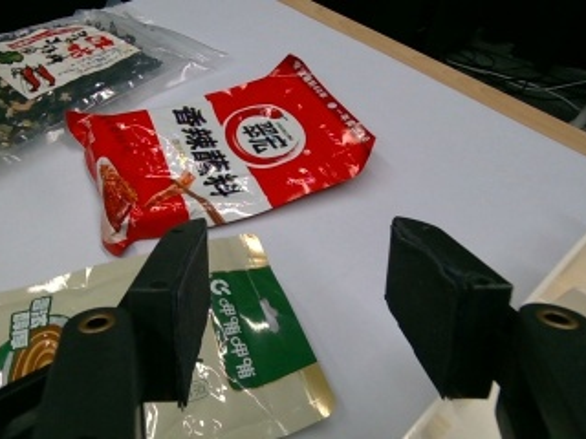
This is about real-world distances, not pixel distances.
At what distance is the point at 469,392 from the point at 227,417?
0.153 meters

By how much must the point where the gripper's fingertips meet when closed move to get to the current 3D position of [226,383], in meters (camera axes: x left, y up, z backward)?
(0.036, -0.080, -0.096)

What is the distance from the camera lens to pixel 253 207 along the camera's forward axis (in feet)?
0.930

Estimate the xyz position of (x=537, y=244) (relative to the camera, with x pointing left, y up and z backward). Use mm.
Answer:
(-173, -18, -294)

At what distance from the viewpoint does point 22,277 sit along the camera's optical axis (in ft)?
0.776

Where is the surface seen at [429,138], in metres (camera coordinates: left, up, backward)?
(-0.121, 0.073, -0.363)

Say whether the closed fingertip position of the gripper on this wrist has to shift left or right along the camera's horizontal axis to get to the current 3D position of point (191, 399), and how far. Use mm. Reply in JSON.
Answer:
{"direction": "left", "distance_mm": 53}

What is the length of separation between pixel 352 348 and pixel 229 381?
0.071 metres

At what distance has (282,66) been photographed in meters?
0.381

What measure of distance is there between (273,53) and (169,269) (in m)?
0.413

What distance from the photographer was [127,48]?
0.386m

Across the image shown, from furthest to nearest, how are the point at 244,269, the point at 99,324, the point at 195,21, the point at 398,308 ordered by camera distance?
the point at 195,21 → the point at 244,269 → the point at 398,308 → the point at 99,324

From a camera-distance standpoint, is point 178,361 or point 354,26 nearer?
point 178,361

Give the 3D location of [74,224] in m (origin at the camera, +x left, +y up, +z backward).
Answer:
(0.152, -0.003, -0.266)

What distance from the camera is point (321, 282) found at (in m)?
0.255

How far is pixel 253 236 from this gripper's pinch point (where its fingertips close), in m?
0.162

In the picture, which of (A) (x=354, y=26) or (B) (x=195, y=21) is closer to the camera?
(B) (x=195, y=21)

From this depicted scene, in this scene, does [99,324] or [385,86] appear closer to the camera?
[99,324]

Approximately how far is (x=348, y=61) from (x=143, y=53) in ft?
0.714

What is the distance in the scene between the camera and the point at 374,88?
1.345 ft

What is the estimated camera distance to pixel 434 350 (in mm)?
80

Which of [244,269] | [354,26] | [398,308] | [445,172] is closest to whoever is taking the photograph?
[398,308]

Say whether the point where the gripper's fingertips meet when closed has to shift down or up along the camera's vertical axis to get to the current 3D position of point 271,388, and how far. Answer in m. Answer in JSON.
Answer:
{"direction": "down", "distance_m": 0.082}

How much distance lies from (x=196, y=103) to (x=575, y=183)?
1.072ft

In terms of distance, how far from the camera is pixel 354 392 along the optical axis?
213 mm

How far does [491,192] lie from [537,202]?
1.35 inches

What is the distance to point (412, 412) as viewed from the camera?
0.209 metres
